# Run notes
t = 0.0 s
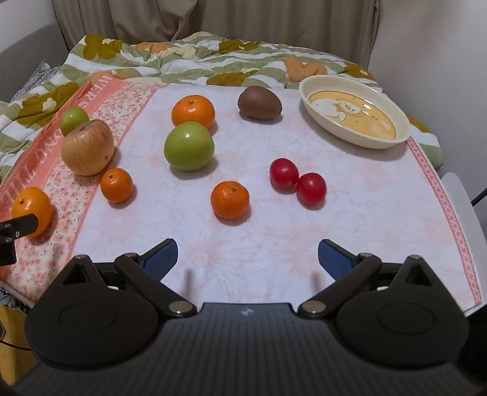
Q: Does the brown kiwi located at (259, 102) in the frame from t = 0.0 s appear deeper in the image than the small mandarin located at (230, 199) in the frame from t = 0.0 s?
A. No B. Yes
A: B
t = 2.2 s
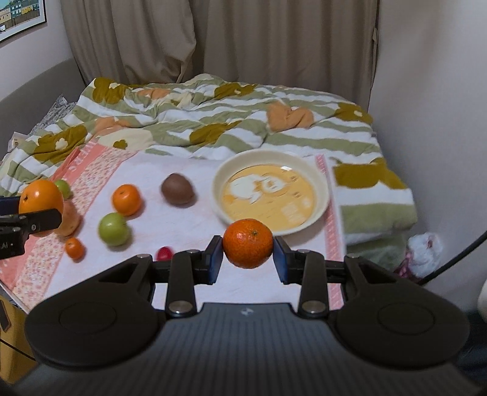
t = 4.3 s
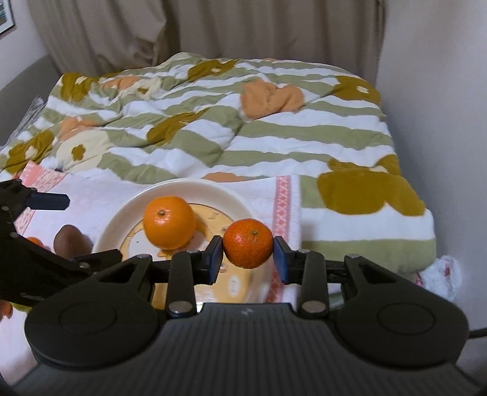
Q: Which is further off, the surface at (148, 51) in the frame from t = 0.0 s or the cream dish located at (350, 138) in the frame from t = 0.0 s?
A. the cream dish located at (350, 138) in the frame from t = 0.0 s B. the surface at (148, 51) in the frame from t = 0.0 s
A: B
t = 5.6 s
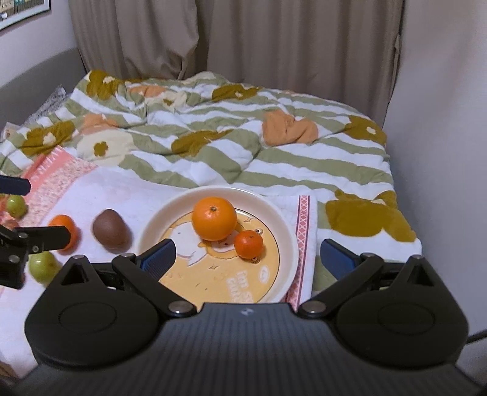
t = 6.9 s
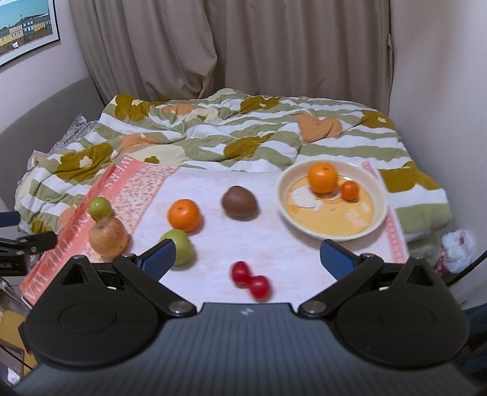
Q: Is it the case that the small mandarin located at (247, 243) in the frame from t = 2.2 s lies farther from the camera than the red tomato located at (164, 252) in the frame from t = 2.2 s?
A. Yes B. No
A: B
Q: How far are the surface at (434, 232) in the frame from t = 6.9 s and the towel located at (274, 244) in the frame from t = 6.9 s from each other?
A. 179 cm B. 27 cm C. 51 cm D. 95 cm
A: C
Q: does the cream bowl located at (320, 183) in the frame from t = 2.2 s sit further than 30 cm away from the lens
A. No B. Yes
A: B
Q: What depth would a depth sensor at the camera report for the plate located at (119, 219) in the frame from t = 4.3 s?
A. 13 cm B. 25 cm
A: B
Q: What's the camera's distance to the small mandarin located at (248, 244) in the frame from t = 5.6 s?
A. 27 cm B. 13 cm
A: A
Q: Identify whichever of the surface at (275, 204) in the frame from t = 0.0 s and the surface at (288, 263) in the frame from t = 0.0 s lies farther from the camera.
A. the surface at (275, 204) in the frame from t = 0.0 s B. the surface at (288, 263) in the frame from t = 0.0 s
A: A
